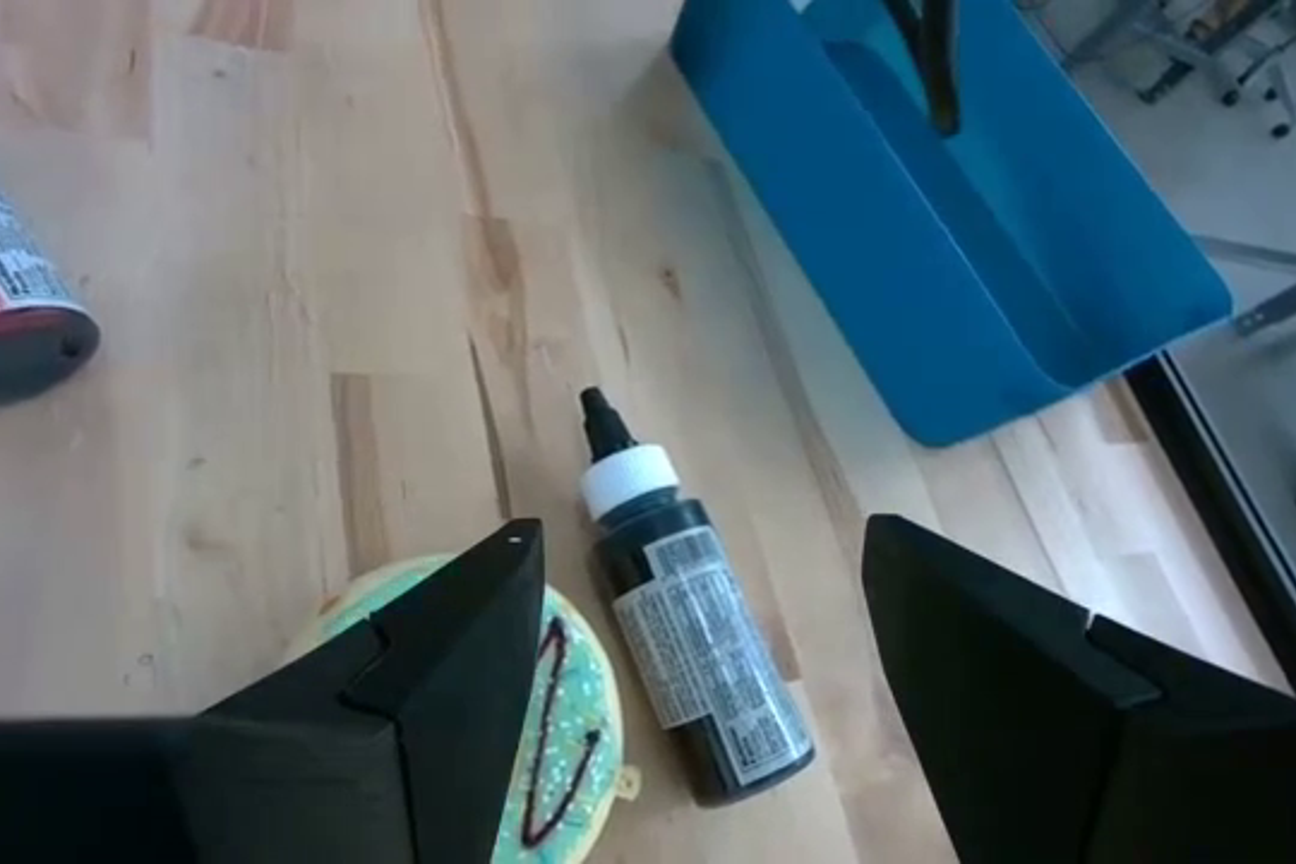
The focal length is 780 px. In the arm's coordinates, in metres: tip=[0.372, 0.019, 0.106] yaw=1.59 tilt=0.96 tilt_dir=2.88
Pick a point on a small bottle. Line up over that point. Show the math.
Small bottle: at (726, 706)
Spot straight below the gripper: (518, 717)
Error right in the image ≈ 0.046 m
Error up in the image ≈ 0.001 m
Image right, in the arm's axes = (cos(yaw), sin(yaw)) = (cos(1.59), sin(1.59)) = (-0.019, 1.000)
Image up, in the arm's axes = (-sin(yaw), cos(yaw)) = (-1.000, -0.019)
Move = error right × image right + error up × image up = 0.046 × (-0.019, 1.000) + 0.001 × (-1.000, -0.019) = (-0.002, 0.046) m
Goal = tip + move = (0.372, 0.019) + (-0.002, 0.046) = (0.370, 0.065) m
Distance to move = √((-0.002)² + 0.046²) = 0.046 m
Lined up already (within 0.02 m)? 0.046 ≥ 0.02, so no
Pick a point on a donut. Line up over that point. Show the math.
Donut: at (565, 783)
Spot straight below the gripper: (518, 717)
Error right in the image ≈ 0.006 m
Error up in the image ≈ -0.019 m
Image right, in the arm's axes = (cos(yaw), sin(yaw)) = (cos(1.59), sin(1.59)) = (-0.019, 1.000)
Image up, in the arm's axes = (-sin(yaw), cos(yaw)) = (-1.000, -0.019)
Move = error right × image right + error up × image up = 0.006 × (-0.019, 1.000) + (-0.019) × (-1.000, -0.019) = (0.019, 0.006) m
Goal = tip + move = (0.372, 0.019) + (0.019, 0.006) = (0.391, 0.025) m
Distance to move = √(0.019² + 0.006²) = 0.01992 m
Lined up already (within 0.02 m)? 0.01992 < 0.02, so yes
